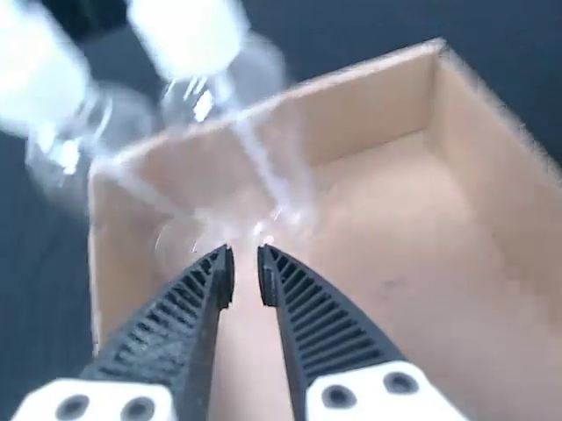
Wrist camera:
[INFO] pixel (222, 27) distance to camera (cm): 10
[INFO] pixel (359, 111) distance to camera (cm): 18
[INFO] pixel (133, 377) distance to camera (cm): 8
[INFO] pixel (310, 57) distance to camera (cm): 25
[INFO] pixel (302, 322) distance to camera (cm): 10
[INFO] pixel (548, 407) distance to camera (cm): 14
